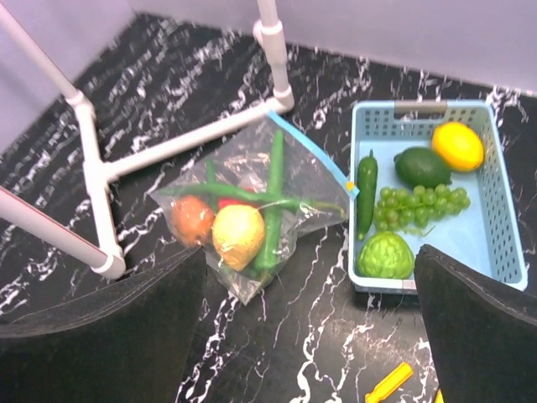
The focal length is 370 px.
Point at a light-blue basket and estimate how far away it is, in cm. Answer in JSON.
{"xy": [475, 235], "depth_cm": 53.7}
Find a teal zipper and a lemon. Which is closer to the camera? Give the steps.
Teal zipper: at (283, 123), depth ≈ 62.6 cm
Lemon: at (458, 146), depth ≈ 54.4 cm
Comparison: 54.4 < 62.6
Answer: lemon
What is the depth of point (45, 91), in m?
0.79
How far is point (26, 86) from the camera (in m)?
0.75
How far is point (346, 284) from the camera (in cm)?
52.5
